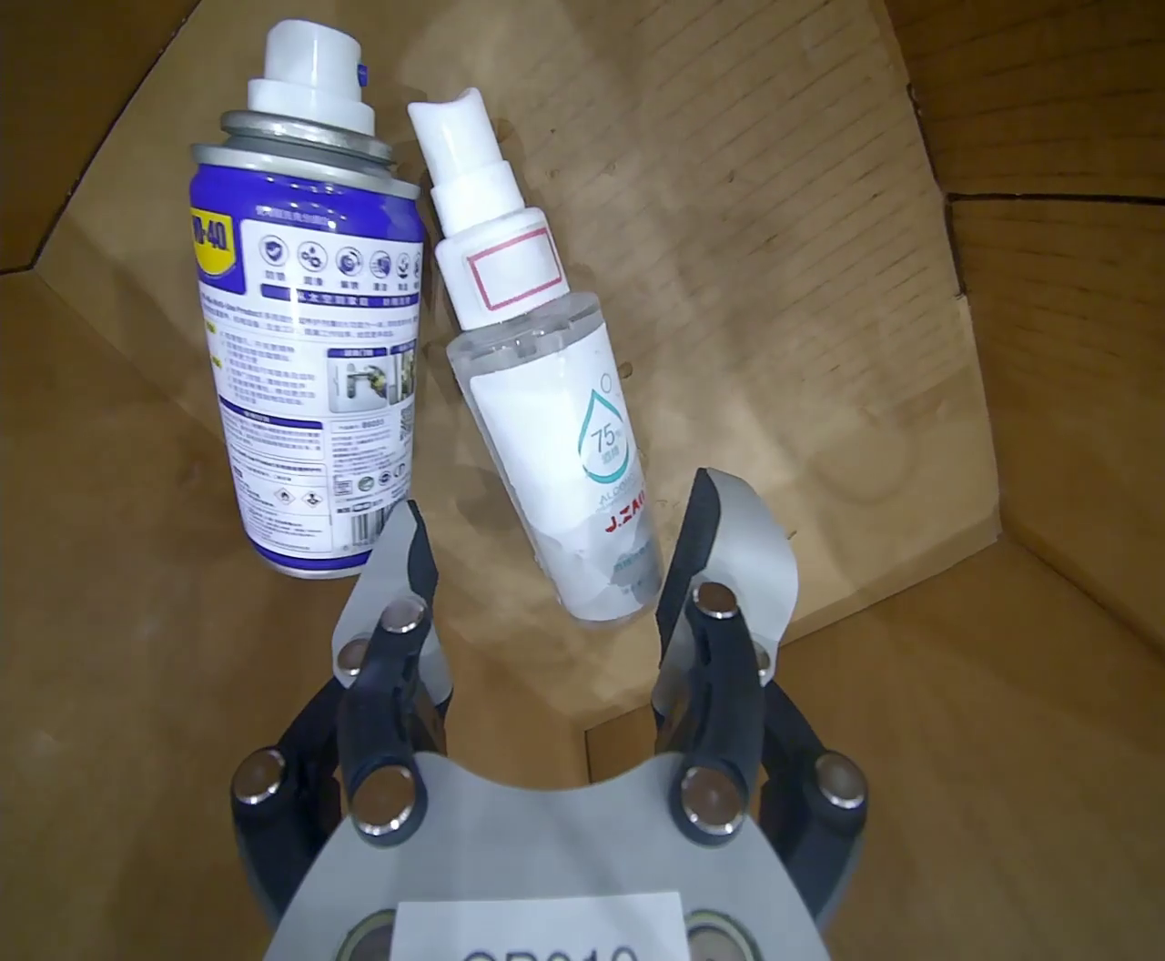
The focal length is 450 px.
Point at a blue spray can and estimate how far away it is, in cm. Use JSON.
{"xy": [308, 365], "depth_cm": 9.2}
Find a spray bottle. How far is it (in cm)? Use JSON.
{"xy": [546, 399], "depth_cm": 9.9}
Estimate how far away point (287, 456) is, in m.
0.10
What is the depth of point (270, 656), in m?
0.12
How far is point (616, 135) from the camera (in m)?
0.10
